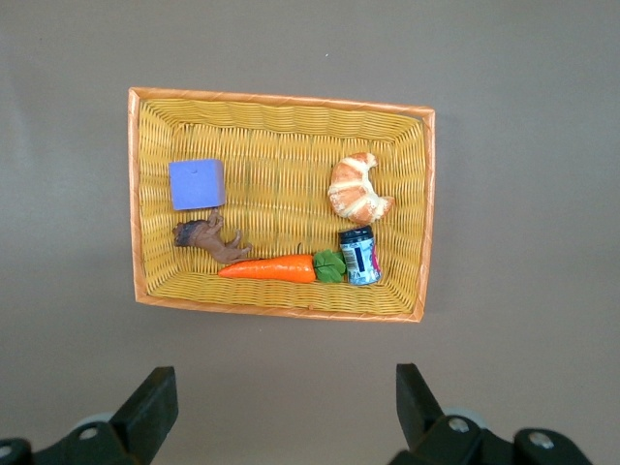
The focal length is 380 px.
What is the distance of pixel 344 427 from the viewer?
23.02 inches

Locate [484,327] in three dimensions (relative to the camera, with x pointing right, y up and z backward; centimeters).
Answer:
(26.3, -14.3, -56.8)

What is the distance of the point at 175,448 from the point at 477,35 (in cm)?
76.8

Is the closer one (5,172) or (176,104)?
(176,104)

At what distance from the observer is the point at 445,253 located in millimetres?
556

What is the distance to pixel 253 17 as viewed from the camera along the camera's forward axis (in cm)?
52.4

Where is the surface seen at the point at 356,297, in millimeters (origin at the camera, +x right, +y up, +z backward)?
(62, -91, -535)

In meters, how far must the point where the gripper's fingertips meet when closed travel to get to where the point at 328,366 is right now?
0.437

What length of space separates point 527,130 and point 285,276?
16.02 inches

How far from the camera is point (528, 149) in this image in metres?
0.540

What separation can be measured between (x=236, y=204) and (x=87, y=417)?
0.413 m

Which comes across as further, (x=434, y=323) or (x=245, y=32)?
(x=434, y=323)

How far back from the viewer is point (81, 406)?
584 millimetres

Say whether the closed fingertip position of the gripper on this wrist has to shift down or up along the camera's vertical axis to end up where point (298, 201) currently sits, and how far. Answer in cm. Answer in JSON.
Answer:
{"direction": "up", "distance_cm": 10.8}

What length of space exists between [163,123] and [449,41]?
0.415 meters

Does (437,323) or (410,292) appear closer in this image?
(410,292)

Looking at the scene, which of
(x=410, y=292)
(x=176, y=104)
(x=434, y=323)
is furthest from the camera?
(x=434, y=323)

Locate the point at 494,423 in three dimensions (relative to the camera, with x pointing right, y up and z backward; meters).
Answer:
(0.287, -0.299, -0.584)

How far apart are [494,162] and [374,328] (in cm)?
30.3

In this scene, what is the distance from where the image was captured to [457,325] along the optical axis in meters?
0.568

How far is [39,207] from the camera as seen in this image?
1.817ft

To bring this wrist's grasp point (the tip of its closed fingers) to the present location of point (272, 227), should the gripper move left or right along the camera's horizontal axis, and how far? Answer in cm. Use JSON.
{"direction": "left", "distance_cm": 4.7}

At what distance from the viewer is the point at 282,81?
0.533m

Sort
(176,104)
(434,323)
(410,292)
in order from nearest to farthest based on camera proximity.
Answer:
(176,104)
(410,292)
(434,323)

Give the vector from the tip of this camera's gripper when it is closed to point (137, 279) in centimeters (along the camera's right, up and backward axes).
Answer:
(-22.0, 0.0, -32.8)

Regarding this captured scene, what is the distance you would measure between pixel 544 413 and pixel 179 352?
0.577 m

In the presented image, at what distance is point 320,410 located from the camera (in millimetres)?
582
